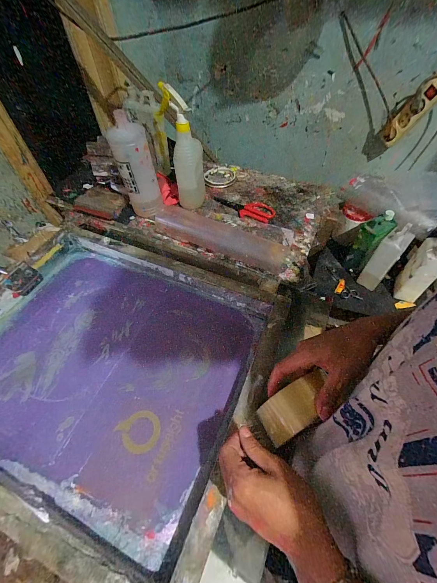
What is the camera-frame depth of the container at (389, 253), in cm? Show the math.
Edge pixels: (409, 224), (364, 286)
Real size parallel to the image plane ≈ 24.0 cm
Apparent size = √((409 - 364)² + (286 - 224)²) = 77 px
Focal length ≈ 260 px
Distance = focal length × real size / apparent size = 260 × 24.0 / 77 = 81.0 cm
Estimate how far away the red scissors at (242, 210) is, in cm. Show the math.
Edge pixels: (214, 200), (275, 214)
Real size parallel to the image plane ≈ 17.3 cm
Apparent size = √((275 - 214)² + (214 - 200)²) = 63 px
Distance = focal length × real size / apparent size = 260 × 17.3 / 63 = 71.4 cm
